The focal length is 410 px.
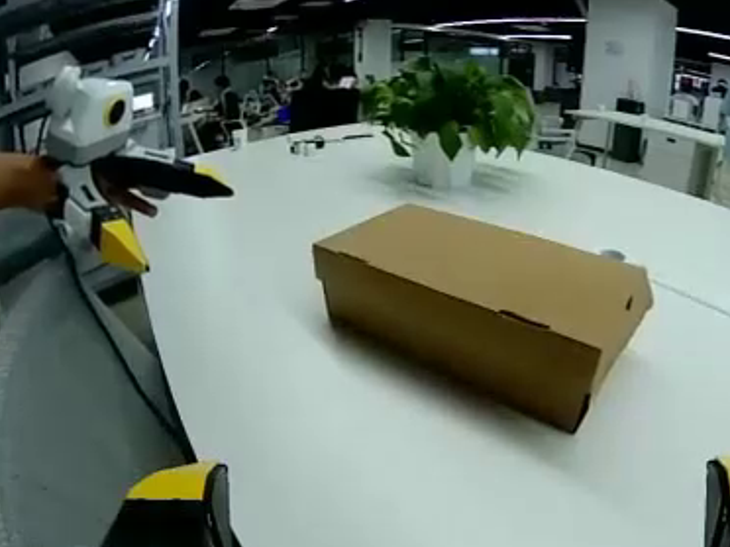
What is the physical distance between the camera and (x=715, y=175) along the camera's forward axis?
2224 millimetres

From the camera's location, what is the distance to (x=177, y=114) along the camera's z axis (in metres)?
2.035

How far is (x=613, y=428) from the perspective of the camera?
27.5 cm

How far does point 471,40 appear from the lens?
5500mm

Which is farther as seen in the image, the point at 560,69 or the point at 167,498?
the point at 560,69

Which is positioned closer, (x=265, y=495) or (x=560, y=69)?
(x=265, y=495)

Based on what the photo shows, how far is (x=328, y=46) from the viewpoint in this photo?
19.744 feet

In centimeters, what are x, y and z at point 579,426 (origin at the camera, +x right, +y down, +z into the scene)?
(16.2, 12.1, 27.4)

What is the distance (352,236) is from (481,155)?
90.0 centimetres

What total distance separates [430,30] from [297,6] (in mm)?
2232

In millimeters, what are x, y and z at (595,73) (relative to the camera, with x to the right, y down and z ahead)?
(2976, -2824, 4538)

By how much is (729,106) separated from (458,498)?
2864 mm

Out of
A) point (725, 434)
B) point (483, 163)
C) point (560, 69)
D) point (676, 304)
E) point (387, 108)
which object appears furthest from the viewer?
point (560, 69)

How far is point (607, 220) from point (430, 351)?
527 millimetres

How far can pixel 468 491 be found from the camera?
253 millimetres

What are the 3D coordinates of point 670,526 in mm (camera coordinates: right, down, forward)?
(195, 176, 184)

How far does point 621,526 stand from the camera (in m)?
0.198

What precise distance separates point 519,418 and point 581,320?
0.327 ft

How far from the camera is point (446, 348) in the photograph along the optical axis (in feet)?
1.143

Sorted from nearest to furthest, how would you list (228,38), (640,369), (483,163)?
(640,369) < (483,163) < (228,38)

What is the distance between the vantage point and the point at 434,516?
0.785 ft

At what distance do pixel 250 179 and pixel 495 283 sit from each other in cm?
94.6

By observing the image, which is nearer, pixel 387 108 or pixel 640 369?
pixel 640 369
